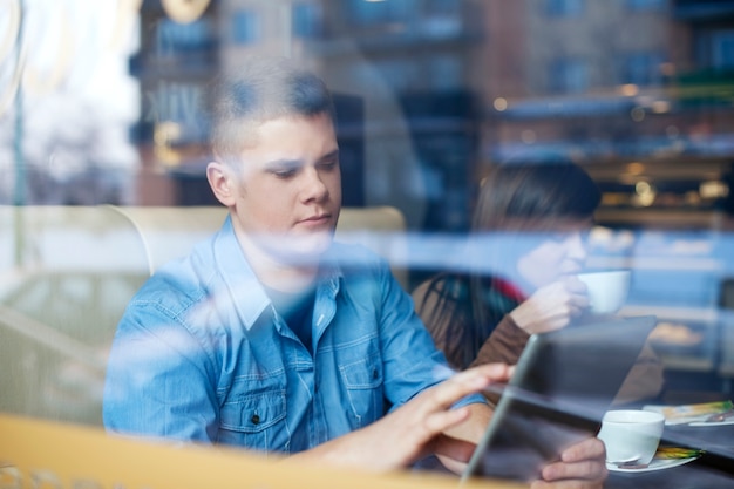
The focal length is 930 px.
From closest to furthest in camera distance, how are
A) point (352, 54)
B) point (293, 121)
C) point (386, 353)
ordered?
point (293, 121), point (386, 353), point (352, 54)

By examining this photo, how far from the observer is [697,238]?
540 centimetres

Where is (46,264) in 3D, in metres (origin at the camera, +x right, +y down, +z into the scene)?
(-0.51, 0.03, 1.48)

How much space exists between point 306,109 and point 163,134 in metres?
0.66

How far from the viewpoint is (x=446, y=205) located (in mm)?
4379

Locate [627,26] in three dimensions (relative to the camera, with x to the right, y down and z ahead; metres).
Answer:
(2.28, -1.91, 8.10)

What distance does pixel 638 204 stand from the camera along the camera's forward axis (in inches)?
219

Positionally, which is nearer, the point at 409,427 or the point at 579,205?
the point at 409,427

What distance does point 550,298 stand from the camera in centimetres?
153

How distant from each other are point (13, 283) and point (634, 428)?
3.08 ft

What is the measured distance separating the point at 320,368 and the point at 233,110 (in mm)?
369

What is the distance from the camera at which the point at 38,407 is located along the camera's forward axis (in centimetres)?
126

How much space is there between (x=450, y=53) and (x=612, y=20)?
1446 millimetres

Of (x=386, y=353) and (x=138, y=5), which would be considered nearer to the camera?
(x=386, y=353)

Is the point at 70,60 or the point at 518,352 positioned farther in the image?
the point at 70,60

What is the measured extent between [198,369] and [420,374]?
388 millimetres

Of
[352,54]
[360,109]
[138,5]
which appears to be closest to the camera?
[138,5]

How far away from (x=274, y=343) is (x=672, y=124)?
18.8ft

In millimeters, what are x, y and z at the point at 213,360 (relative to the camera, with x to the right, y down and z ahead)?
(-195, 148, 1180)

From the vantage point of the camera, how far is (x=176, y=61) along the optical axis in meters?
1.93

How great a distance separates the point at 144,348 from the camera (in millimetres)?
1174

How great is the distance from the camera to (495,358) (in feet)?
4.17

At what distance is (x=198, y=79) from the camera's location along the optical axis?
1.78 metres
